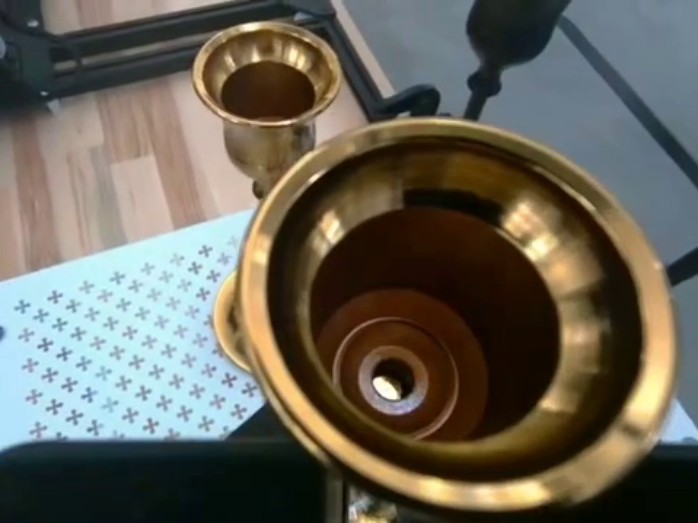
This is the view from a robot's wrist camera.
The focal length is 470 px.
I'd like the distance from the camera to the point at column 99, row 367. In centimeters, please. Number only. Answer: 22.3
So how far is the point at column 99, row 367 from the point at column 228, row 340? In centimeters, please. Number only. Answer: 6.3
Distance of the point at column 9, row 121 from the lens? In centimeters, please. Number only. Answer: 47.1
Note to self: check how much farther the point at column 574, row 147 is from the camera than the point at column 439, row 213. In centimeters, please. Number only. Answer: 159.3
Estimate the real-world distance between the point at column 574, row 147 and the point at column 453, row 41. In centimeters, please. Number only. Answer: 62.6
How far from the camera would you say the point at column 19, row 315 is? In centimeters, please. Number only. Answer: 22.9
How far apart are the point at column 439, row 213 and the point at column 19, row 315 in real space, point to point? In centimeters, please. Number only. Answer: 23.8
